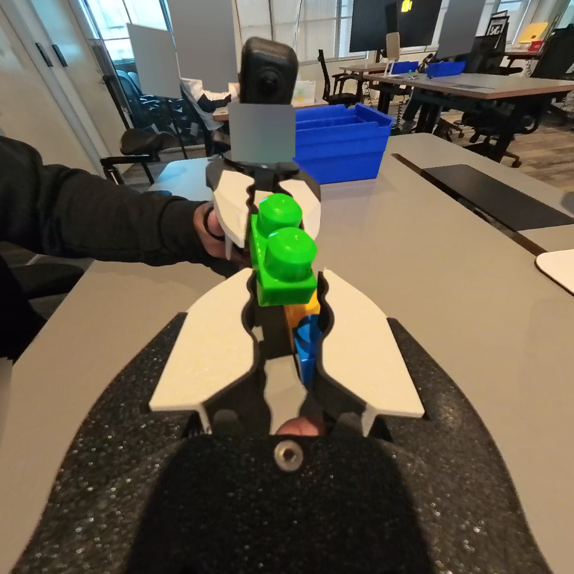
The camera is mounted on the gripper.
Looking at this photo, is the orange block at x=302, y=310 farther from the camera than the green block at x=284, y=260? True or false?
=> true
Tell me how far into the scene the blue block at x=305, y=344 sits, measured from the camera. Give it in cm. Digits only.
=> 17.4
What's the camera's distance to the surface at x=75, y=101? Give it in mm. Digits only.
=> 2373
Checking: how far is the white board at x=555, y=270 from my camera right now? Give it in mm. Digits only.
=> 269
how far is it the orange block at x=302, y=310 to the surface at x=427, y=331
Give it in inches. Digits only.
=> 5.1
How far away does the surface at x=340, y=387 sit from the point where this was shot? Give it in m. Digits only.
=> 0.066
